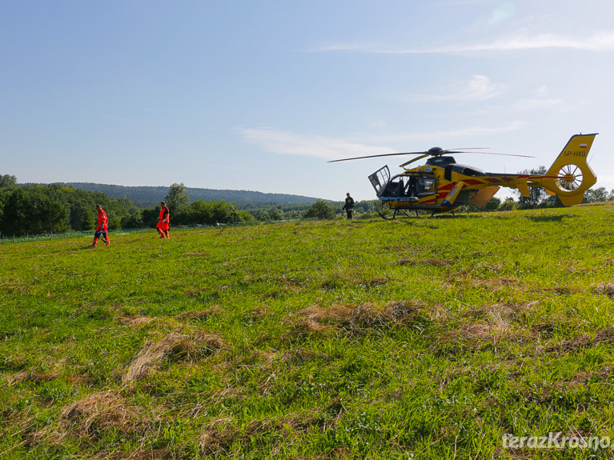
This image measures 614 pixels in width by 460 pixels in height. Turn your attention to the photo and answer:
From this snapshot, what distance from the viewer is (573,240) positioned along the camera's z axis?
471 inches

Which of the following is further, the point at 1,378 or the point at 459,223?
the point at 459,223

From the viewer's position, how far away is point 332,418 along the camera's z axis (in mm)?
3358

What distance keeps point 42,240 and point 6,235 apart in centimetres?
6711

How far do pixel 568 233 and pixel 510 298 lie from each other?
10266 mm

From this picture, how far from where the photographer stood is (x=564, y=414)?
318 centimetres

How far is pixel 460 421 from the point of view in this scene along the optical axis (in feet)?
10.4

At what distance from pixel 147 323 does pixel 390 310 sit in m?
4.53

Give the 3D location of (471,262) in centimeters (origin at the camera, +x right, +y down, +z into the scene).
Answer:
(456, 92, 936)

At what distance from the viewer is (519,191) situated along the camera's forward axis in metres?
20.0

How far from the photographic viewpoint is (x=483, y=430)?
3.04 meters

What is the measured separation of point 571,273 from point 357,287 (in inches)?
191

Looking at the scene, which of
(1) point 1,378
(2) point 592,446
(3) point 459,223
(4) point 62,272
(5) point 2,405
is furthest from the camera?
(3) point 459,223

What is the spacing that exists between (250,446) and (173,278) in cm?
780

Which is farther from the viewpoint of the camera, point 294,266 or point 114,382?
point 294,266

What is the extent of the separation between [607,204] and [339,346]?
33468 millimetres

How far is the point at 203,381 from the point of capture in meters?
4.24

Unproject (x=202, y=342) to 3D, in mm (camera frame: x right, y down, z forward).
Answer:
(-1676, 1789, 5185)

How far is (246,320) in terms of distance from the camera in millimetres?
6140

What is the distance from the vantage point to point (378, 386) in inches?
153

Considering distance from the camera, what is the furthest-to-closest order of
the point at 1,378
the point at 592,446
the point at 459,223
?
the point at 459,223, the point at 1,378, the point at 592,446

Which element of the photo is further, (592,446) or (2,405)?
(2,405)

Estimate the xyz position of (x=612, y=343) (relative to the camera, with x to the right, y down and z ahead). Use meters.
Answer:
(3.82, 1.43, 4.27)
